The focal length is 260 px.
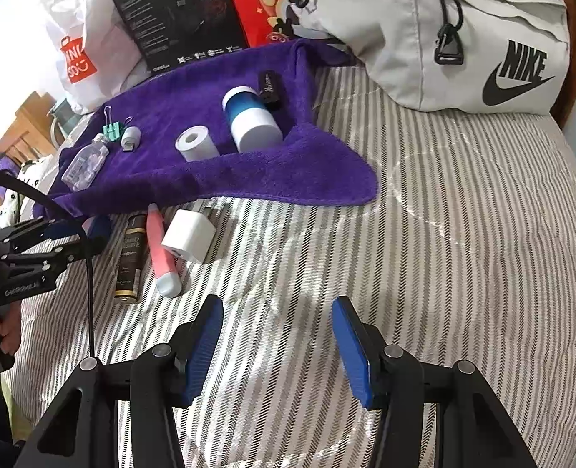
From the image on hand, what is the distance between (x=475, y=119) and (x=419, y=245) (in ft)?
0.573

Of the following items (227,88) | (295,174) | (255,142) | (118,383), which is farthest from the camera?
(227,88)

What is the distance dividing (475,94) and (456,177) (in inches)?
3.60

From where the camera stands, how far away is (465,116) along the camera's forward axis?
0.652 feet

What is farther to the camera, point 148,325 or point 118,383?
point 148,325

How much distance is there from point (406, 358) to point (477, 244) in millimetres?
121

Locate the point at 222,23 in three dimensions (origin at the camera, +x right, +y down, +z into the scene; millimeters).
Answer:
(-93, -315, 279)

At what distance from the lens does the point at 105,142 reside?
0.255 meters

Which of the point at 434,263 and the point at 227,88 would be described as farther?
the point at 227,88

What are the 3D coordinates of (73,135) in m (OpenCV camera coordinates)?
(-0.461, -0.215, 0.379)

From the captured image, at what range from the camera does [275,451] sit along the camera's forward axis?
107mm

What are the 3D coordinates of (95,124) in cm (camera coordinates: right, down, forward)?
(-29.5, -17.0, 28.7)

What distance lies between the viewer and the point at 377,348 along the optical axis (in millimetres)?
78

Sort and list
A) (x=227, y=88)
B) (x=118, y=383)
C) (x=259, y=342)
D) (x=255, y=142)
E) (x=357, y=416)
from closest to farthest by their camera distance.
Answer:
(x=118, y=383) < (x=357, y=416) < (x=259, y=342) < (x=255, y=142) < (x=227, y=88)

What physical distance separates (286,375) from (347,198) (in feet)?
0.389

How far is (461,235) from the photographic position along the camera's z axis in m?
0.148

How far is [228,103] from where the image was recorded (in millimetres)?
203

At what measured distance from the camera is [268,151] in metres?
0.159

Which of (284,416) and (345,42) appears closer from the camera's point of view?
(284,416)

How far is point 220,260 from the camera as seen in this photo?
0.173 m

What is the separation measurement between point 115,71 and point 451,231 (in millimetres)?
553

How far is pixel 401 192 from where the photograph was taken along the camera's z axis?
0.172 m

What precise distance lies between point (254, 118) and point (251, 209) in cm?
6.9
